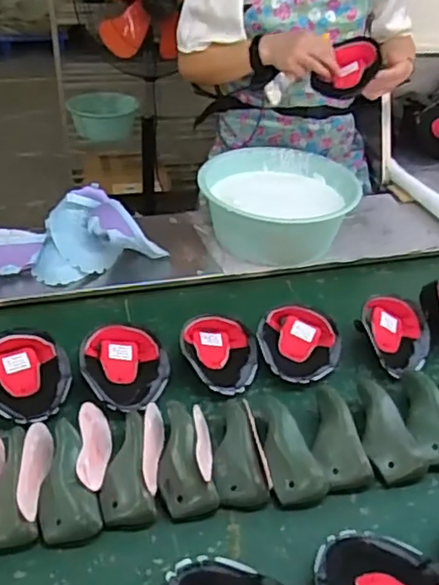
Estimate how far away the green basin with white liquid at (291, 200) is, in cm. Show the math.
Endpoints: (199, 194), (363, 194)
Actual size ~ 33.6 cm
Size in the image = 363 - 199 = 164 px
Focal length ~ 610 px
Distance from the camera = focal length * actual size / size in the image = 610 * 33.6 / 164 = 125.0 cm
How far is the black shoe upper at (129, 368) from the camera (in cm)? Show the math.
Endpoints: (79, 368), (170, 368)
Actual size ~ 13.3 cm
Size in the image = 170 - 79 = 91 px
Distance from the camera = focal length * actual size / size in the image = 610 * 13.3 / 91 = 89.2 cm
